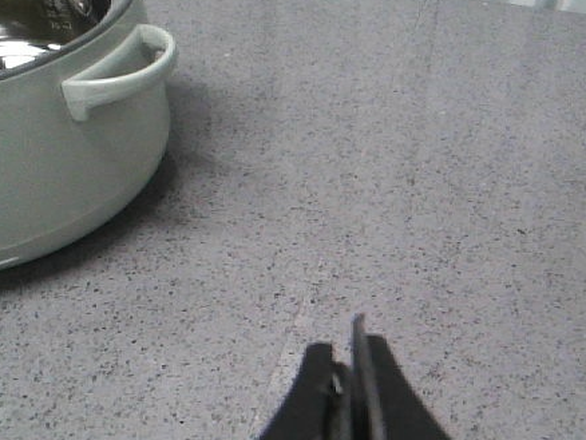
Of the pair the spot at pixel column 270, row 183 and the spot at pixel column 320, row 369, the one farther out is the spot at pixel column 270, row 183.
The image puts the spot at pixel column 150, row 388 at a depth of 35.3cm.
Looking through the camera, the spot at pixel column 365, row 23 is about 66.2cm away.
